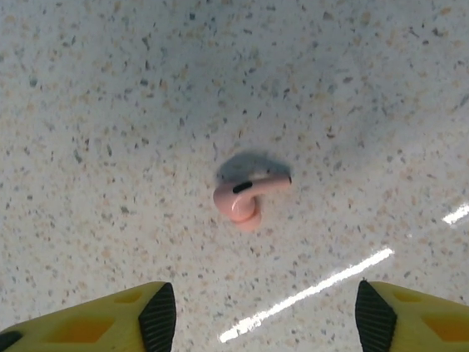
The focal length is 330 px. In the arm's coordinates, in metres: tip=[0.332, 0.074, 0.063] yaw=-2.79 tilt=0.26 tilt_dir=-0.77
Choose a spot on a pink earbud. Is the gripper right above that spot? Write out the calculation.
Pink earbud: at (235, 202)
Where the gripper would land: (279, 228)
Error right in the image ≈ -0.018 m
Error up in the image ≈ 0.014 m
Image right, in the arm's axes = (cos(yaw), sin(yaw)) = (cos(-2.79), sin(-2.79)) = (-0.939, -0.344)
Image up, in the arm's axes = (-sin(yaw), cos(yaw)) = (0.344, -0.939)
Move = error right × image right + error up × image up = -0.018 × (-0.939, -0.344) + 0.014 × (0.344, -0.939) = (0.022, -0.007) m
New position = tip + move = (0.332, 0.074) + (0.022, -0.007) = (0.354, 0.067) m
Length of the move = √(0.022² + (-0.007)²) = 0.023 m
Lined up (within 0.02 m)? 0.023 ≥ 0.02, so no
